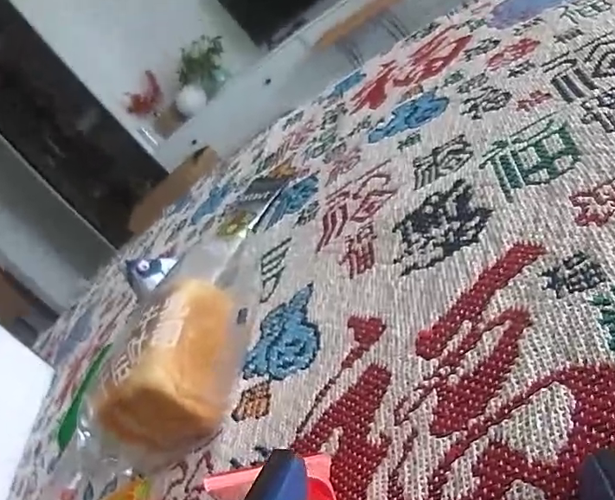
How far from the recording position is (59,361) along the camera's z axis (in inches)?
24.54

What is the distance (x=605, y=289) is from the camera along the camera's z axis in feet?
0.46

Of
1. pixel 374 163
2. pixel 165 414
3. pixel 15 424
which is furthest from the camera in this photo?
pixel 15 424

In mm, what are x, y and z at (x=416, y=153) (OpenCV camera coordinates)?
(60, -55, 295)

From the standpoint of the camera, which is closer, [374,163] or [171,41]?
[374,163]

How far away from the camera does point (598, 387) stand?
12.0 centimetres

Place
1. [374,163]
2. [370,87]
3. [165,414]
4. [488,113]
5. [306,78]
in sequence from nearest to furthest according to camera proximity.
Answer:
[165,414], [488,113], [374,163], [370,87], [306,78]

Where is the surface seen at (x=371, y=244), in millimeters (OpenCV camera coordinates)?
(30, -3, 253)

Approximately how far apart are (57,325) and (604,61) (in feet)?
2.69

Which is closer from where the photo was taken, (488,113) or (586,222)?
(586,222)

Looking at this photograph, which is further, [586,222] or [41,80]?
[41,80]

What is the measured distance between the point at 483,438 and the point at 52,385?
1.919 ft

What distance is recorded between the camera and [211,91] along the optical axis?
312.5 cm

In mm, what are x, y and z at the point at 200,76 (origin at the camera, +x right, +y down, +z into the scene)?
(-683, -1043, 3092)

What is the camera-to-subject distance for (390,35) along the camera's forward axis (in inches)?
101.76

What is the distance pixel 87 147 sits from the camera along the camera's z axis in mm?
3321

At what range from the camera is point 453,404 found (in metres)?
0.15

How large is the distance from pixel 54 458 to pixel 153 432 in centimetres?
24.5

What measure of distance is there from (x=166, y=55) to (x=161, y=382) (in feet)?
10.45

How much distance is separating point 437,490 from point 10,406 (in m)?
0.57

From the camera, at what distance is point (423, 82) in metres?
0.39

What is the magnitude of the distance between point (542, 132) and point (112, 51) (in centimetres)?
335.7

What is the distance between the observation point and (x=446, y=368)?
164 millimetres
